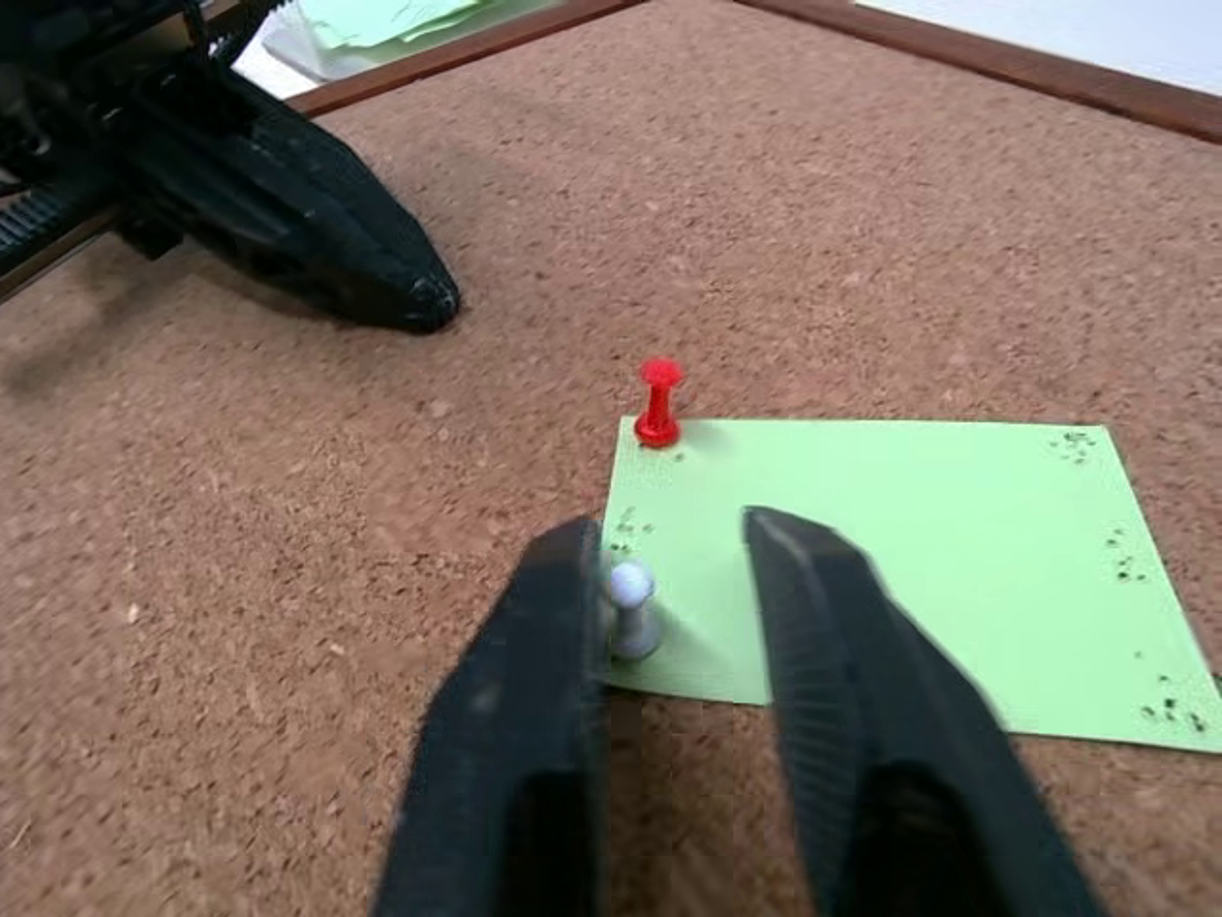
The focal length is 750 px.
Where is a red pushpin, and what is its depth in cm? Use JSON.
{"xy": [655, 428], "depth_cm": 12.3}
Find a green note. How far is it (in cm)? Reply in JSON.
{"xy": [1003, 533], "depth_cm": 10.5}
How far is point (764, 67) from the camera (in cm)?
22.6
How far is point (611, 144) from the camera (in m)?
0.20
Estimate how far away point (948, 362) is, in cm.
13.0
